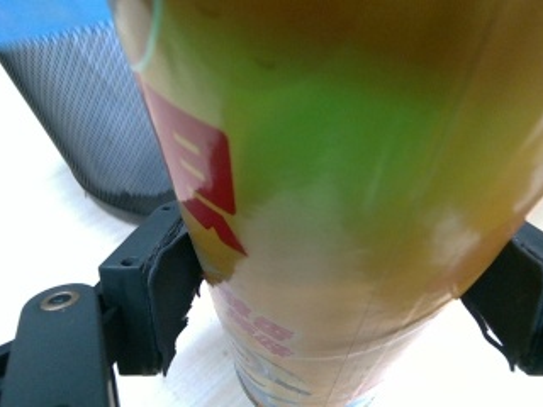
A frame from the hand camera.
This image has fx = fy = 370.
Question: What is the distance between the can at (345,194) and the spot at (299,306), measured point to point? Answer in cm. Number only.
Answer: 3.0

Question: What is the distance between the spot at (11,92) and the spot at (136,336), measured point to point? Answer in cm. Number only.
Answer: 39.8

Question: What is the distance between the spot at (126,340) and the spot at (508,307), measured point to point? Answer in cm. Number only.
Answer: 8.0

Question: What is the distance between the spot at (100,128) and the spot at (80,307), measured point to point? Answer in cm. Number only.
Answer: 17.2

Question: For my depth test, please say which of the spot at (80,307) and the can at (345,194) is the farther object.
Answer: spot at (80,307)

Question: i need the depth for the spot at (100,128)
Answer in cm. Number only.
Answer: 21.3

Question: depth of the spot at (136,336)
Answer in cm. Number only.
Answer: 7.3

Question: How far off is the spot at (508,307) from whoever took this picture? Answer in cm. Number only.
Answer: 7.7

